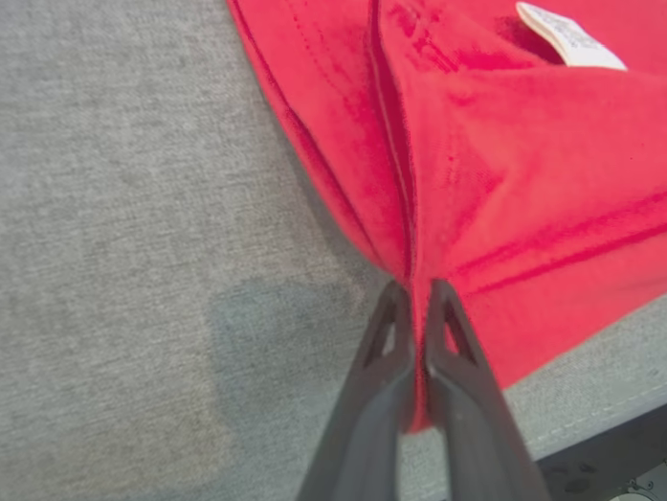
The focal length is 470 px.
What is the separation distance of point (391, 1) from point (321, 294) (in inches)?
3.21

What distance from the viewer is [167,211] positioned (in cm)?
12.9

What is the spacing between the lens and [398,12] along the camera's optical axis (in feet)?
0.401

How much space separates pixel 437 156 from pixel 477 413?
6.5 centimetres

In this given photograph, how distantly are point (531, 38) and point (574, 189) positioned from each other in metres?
0.051

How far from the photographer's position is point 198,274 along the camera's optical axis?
0.428ft

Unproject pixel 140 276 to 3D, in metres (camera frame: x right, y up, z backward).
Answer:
(-0.047, -0.006, -0.129)

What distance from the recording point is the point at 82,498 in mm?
134

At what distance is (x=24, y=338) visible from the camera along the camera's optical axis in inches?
5.03

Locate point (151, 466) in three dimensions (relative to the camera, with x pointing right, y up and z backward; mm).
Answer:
(-46, -56, -135)

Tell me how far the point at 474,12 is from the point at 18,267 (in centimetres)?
13.8

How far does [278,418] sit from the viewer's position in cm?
13.8

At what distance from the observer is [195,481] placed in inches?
5.43

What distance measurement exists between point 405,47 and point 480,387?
0.090 meters

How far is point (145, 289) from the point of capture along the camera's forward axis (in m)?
0.129

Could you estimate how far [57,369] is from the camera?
129 millimetres

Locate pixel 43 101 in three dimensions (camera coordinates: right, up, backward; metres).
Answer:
(-0.068, 0.036, -0.125)

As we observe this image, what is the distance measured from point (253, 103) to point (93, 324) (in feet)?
0.221
